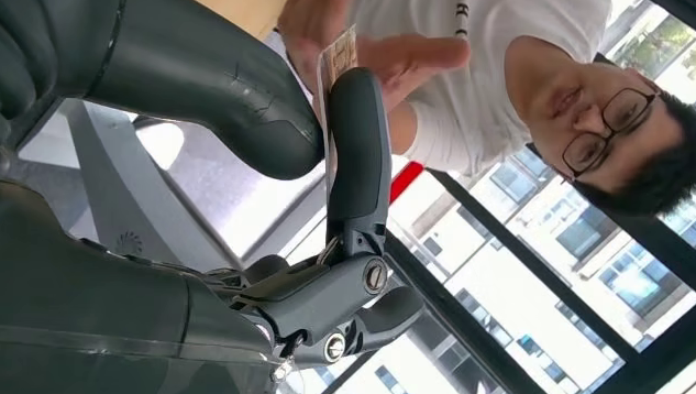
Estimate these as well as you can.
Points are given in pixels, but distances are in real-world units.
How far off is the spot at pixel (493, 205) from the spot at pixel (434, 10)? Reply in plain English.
I get 2.94m.
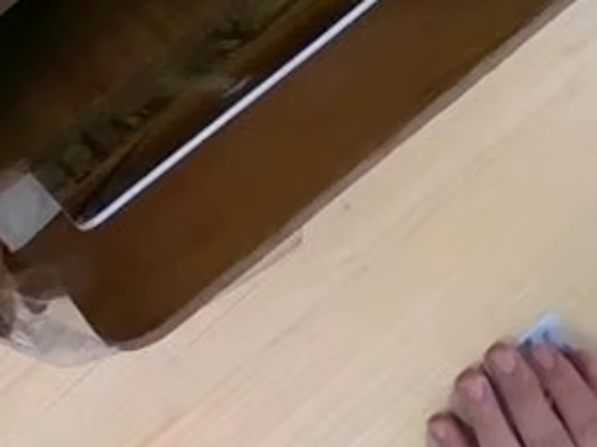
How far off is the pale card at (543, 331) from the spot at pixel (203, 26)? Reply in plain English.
I get 0.43m.
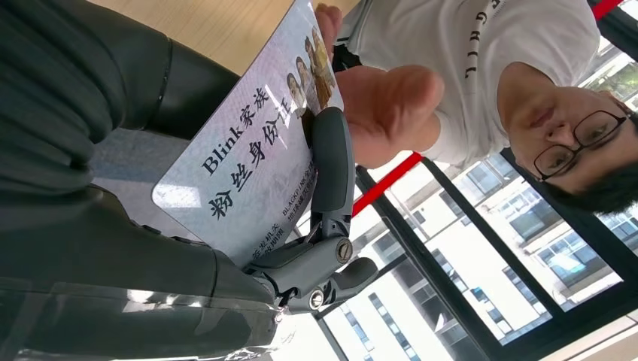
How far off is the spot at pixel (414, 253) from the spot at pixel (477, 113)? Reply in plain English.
I get 2.72m.
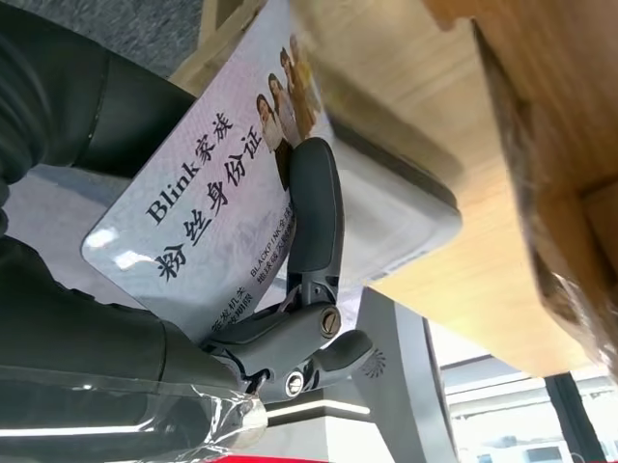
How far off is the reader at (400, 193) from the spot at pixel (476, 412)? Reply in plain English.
I get 3.95m.
